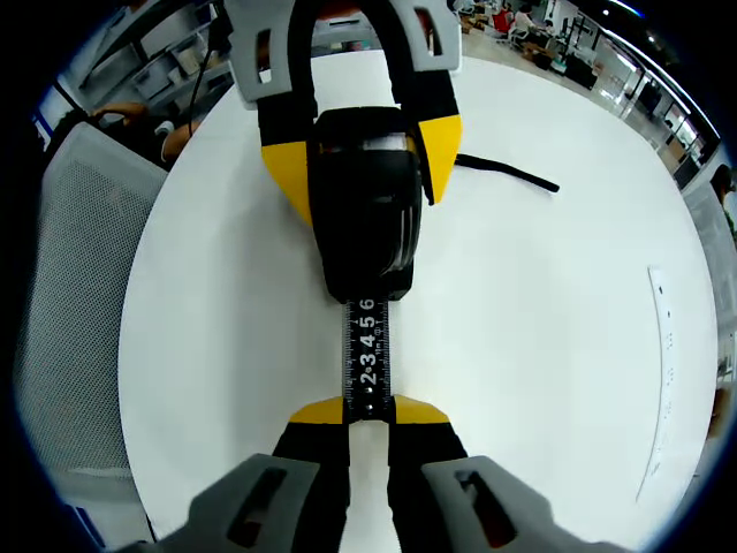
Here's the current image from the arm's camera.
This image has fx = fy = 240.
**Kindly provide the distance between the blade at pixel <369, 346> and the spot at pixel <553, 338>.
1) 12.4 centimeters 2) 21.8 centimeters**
1) 12.4 centimeters

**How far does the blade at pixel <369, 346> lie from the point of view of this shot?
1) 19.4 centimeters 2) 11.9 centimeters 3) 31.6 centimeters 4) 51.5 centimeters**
2) 11.9 centimeters

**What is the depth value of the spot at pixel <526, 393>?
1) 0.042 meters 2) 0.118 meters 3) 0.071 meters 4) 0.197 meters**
2) 0.118 meters

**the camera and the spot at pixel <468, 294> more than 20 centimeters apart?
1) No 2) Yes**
1) No

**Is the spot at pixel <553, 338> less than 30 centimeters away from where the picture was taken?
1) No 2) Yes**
2) Yes

